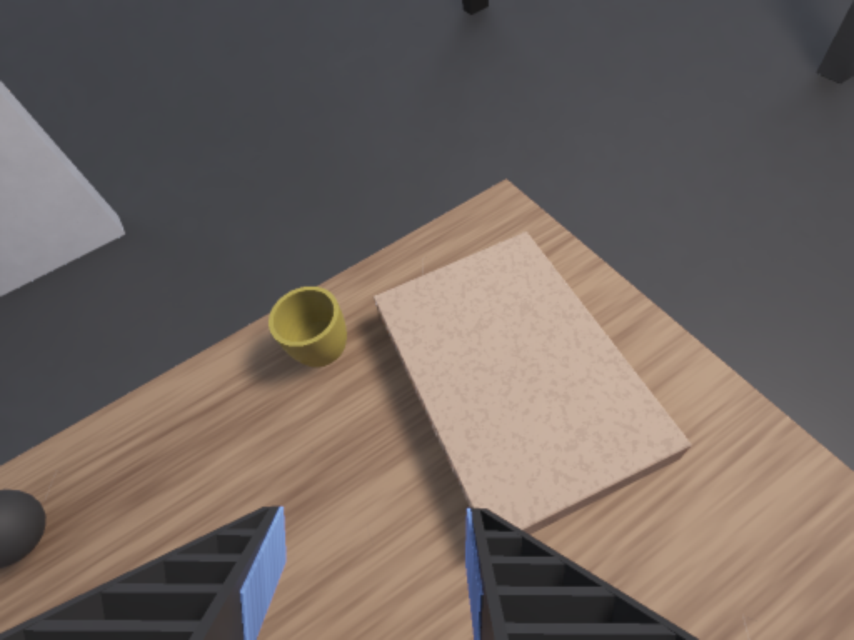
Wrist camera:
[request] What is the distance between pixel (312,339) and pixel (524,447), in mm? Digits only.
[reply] 141
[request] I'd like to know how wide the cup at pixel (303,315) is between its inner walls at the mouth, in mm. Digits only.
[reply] 40
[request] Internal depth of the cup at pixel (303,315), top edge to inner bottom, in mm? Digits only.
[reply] 32
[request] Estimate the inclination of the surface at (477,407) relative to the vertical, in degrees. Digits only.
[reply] 90
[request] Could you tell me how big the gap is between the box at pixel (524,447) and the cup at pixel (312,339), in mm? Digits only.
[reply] 23
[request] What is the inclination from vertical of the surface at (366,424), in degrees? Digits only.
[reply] 90
